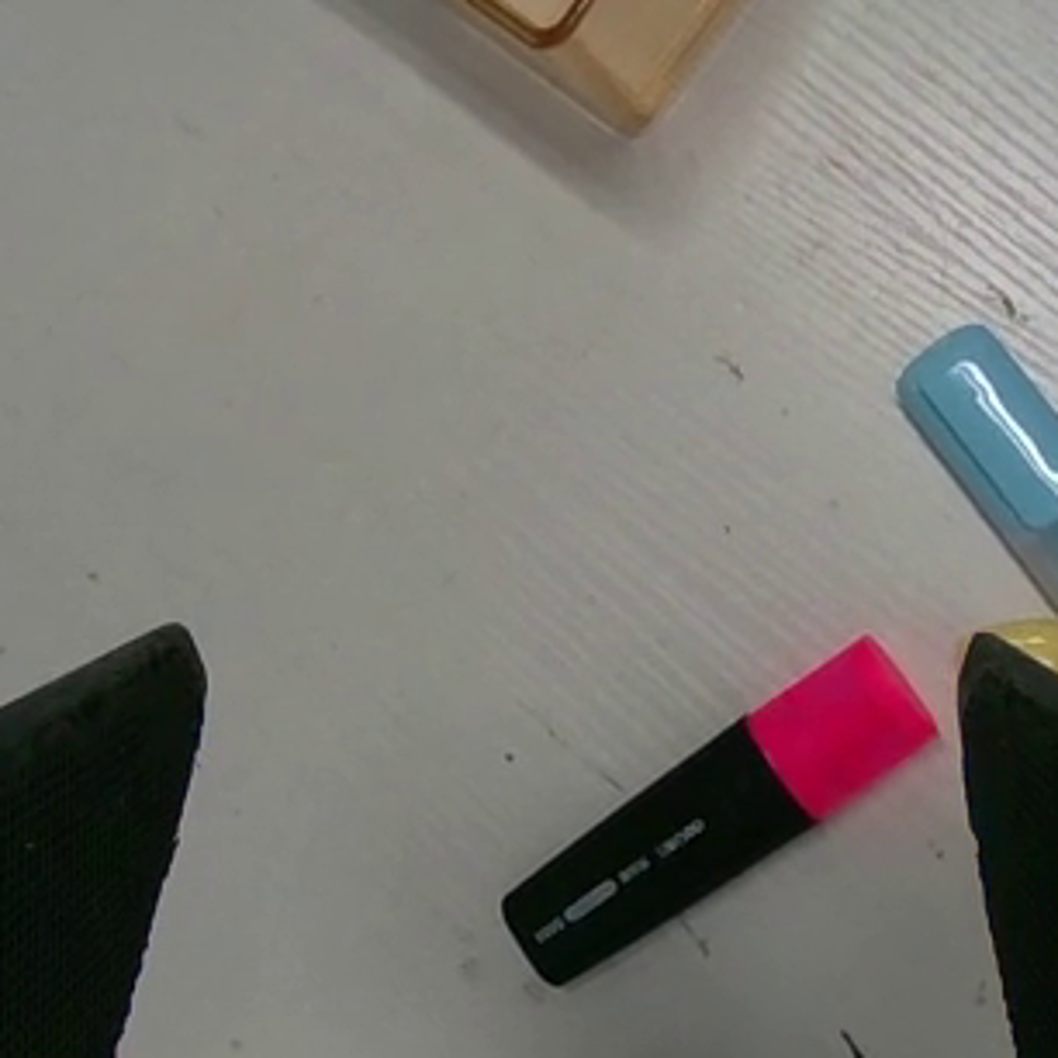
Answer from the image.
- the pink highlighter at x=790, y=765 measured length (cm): 10
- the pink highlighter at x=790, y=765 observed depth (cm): 28
